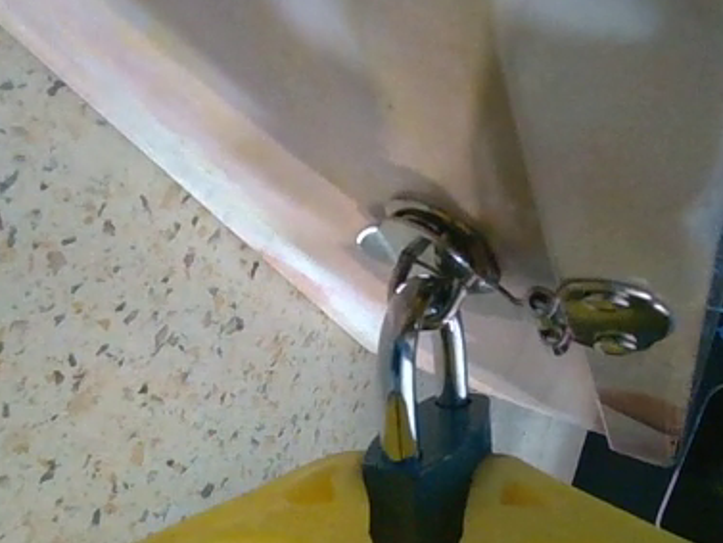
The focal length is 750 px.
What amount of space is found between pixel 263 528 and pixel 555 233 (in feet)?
0.135

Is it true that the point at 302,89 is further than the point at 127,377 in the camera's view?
No

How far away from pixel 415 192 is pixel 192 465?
0.094 meters

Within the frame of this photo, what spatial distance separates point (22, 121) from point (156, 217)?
3.0 centimetres

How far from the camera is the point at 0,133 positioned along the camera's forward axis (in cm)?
9.7

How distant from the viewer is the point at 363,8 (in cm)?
6.1

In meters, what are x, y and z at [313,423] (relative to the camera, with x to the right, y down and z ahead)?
(-0.012, 0.039, 0.196)

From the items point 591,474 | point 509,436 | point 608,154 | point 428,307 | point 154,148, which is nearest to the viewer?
point 608,154

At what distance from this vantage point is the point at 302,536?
72 millimetres

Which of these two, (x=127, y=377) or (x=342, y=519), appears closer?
(x=342, y=519)

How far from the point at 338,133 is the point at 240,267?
0.236ft

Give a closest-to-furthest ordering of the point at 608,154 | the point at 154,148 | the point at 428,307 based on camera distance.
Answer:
the point at 608,154 < the point at 428,307 < the point at 154,148

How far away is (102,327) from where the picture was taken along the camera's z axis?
12.3 cm

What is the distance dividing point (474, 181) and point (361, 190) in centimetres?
2.0

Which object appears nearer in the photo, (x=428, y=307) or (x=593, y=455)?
(x=428, y=307)

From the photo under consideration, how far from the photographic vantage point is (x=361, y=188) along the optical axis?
92 mm

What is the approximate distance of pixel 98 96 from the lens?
0.102m

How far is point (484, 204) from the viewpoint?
79mm

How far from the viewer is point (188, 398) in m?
0.147

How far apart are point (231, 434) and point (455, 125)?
0.369ft

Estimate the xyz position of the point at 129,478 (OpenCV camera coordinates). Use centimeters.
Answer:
(-4.1, 3.7, 13.9)

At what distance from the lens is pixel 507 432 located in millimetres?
380

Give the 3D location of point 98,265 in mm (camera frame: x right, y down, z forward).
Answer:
(-40, -1, 118)
